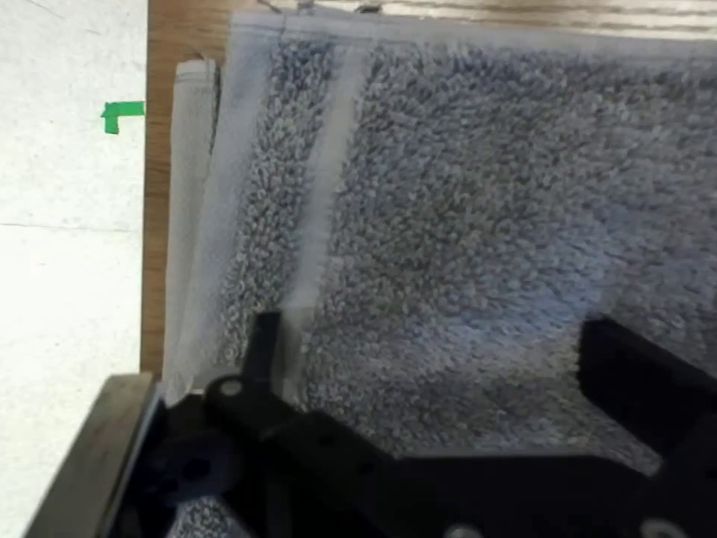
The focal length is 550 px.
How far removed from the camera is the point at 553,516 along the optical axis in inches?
3.24

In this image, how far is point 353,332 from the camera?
16.0cm

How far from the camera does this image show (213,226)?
15.8 cm

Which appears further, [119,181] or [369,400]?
[119,181]

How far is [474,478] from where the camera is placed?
0.09 m

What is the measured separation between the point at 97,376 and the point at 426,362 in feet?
3.22

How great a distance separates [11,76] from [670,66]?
109.2cm

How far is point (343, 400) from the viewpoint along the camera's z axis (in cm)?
16.2

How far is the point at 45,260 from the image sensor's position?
0.98m

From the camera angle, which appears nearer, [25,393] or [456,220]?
[456,220]

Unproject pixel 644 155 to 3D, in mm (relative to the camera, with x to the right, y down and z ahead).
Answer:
(79, -31, 153)

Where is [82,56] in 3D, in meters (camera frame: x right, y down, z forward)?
(-0.472, -0.364, 0.927)

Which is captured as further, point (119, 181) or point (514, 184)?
point (119, 181)

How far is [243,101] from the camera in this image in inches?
6.01

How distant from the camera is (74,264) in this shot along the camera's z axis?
97.2 centimetres

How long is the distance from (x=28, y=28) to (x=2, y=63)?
0.08 metres

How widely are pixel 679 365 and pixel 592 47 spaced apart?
87 mm

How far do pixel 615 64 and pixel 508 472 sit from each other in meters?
0.12

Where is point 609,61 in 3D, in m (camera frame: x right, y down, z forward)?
(0.068, -0.056, 0.151)

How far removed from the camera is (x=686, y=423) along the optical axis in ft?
0.31

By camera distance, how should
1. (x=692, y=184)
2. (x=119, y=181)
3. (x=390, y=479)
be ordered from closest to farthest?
(x=390, y=479), (x=692, y=184), (x=119, y=181)

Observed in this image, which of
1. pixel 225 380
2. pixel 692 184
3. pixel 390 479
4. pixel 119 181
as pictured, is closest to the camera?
pixel 390 479

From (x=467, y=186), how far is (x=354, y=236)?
0.04 m
